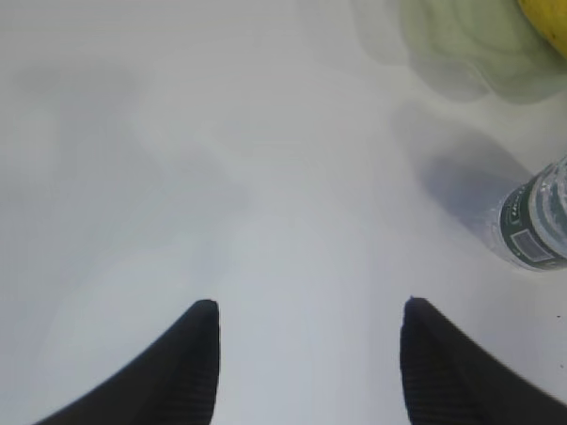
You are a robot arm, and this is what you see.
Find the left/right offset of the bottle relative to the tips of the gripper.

Right by 4.9 inches

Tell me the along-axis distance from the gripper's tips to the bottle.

Approximately 4.8 inches

